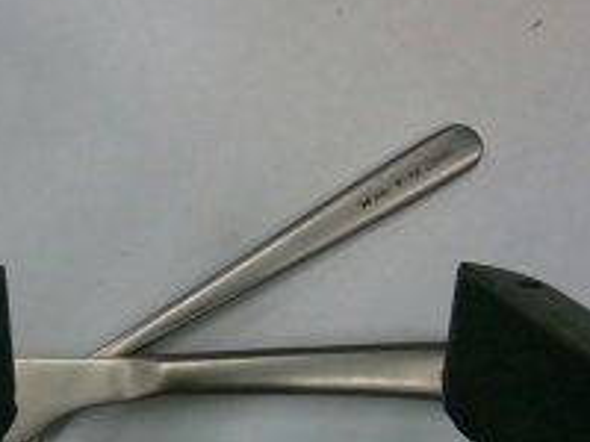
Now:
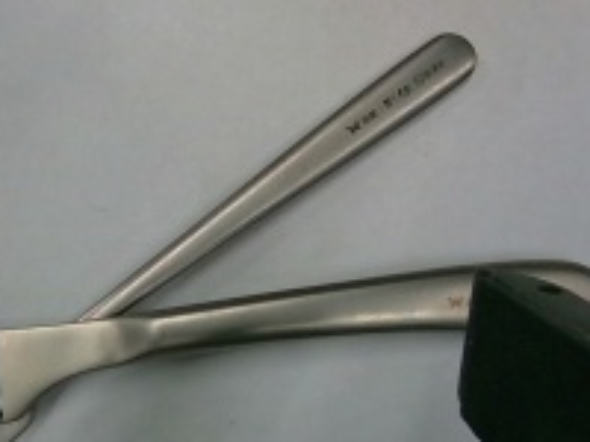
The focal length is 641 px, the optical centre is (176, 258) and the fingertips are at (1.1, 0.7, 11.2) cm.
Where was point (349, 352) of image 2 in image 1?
[342, 411]
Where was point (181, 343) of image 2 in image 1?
[187, 387]
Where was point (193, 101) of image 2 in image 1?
[219, 161]
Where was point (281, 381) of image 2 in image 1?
[277, 433]
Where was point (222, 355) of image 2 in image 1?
[224, 403]
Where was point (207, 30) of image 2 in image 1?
[238, 97]
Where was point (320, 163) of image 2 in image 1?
[330, 232]
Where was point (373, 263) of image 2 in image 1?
[371, 331]
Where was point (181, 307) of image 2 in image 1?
[189, 353]
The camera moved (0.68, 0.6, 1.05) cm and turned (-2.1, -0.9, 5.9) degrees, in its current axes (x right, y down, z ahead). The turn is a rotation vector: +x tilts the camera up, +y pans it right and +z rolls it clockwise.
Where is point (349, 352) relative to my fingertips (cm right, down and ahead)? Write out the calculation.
In image 1: (342, 411)
Lens distortion: small
Without the rotation = (342, 411) rotated by (2.1, 0.9, -5.9) degrees = (365, 369)
Disparity in y = 369 − 352 = 17 px
Pixels from centre = 369 − 258 = 111 px
Depth = (focal length × move down − pixels from centre × move ahead) ÷ disparity = (641 × 0.6 − 111 × 1.05) ÷ 17 = (384.6 − 116.55) ÷ 17 = 268.05 ÷ 17 = 15.8 cm
Right of the camera = (x − centre x) × depth ÷ focal length = (349 − 176) × 15.8 ÷ 641 = 4.3 cm
Down from the camera = (y − centre y) × depth ÷ focal length = (352 − 258) × 15.8 ÷ 641 = 2.3 cm
Offset = (right, down, depth) − fingertips = (4.3, 2.3, 15.8) − (1.1, 0.7, 11.2) = (3.2, 1.6, 4.6) cm
Would closing now pinch that exact spot? no
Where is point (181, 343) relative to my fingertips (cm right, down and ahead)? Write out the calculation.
In image 1: (187, 387)
Lens distortion: small
Without the rotation = (187, 387) rotated by (2.1, 0.9, -5.9) degrees = (209, 361)
Disparity in x = 209 − 181 = 28 px
Pixels from centre = 209 − 176 = 33 px
Depth = (focal length × move right − pixels from centre × move ahead) ÷ disparity = (641 × 0.68 − 33 × 1.05) ÷ 28 = (435.88 − 34.65) ÷ 28 = 401.23 ÷ 28 = 14.3 cm
Right of the camera = (x − centre x) × depth ÷ focal length = (181 − 176) × 14.3 ÷ 641 = 0.1 cm
Down from the camera = (y − centre y) × depth ÷ focal length = (343 − 258) × 14.3 ÷ 641 = 1.9 cm
Offset = (right, down, depth) − fingertips = (0.1, 1.9, 14.3) − (1.1, 0.7, 11.2) = (-1.0, 1.2, 3.1) cm
Would closing now pinch that exact spot? no
